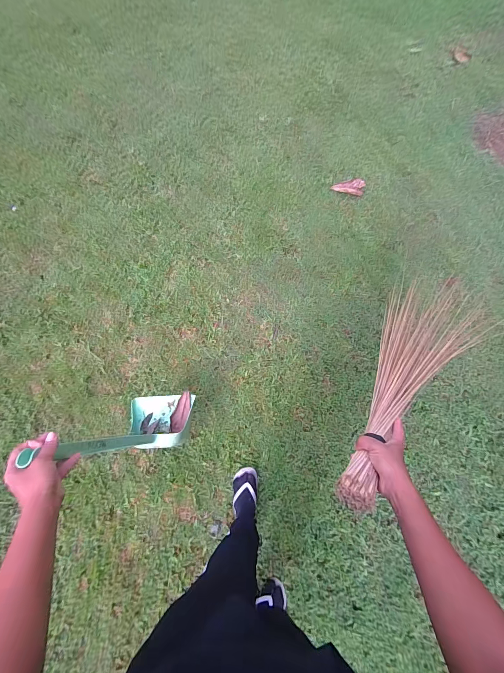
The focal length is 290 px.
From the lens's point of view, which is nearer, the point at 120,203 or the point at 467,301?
the point at 467,301

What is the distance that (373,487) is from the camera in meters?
0.456

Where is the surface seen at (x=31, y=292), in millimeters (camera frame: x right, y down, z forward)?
(-1031, -206, 1368)

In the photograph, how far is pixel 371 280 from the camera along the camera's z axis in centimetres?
137.9

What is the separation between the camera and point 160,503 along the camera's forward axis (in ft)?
3.568

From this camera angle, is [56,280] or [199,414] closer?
[199,414]

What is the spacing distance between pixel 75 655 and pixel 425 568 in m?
1.171

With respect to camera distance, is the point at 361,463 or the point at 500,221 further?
the point at 500,221

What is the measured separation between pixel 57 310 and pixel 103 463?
2.367ft

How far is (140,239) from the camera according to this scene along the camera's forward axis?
4.931 ft

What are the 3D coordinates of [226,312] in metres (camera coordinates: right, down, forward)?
(-0.120, -0.114, 1.366)

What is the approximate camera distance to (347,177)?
1.633 metres

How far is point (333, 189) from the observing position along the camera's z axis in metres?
1.608

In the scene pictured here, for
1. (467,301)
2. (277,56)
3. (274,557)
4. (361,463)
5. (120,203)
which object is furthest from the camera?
(277,56)

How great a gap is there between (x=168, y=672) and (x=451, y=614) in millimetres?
319

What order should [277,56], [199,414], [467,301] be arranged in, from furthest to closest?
[277,56], [467,301], [199,414]

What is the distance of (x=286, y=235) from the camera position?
1.508 meters

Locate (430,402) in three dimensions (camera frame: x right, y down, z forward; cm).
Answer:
(71.2, 26.3, 116.5)

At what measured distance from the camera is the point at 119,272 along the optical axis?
4.699 ft

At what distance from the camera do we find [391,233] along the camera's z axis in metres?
1.470

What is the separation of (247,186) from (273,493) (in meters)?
1.535

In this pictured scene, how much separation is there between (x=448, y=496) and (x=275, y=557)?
2.154 feet

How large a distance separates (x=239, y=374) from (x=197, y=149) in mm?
1415
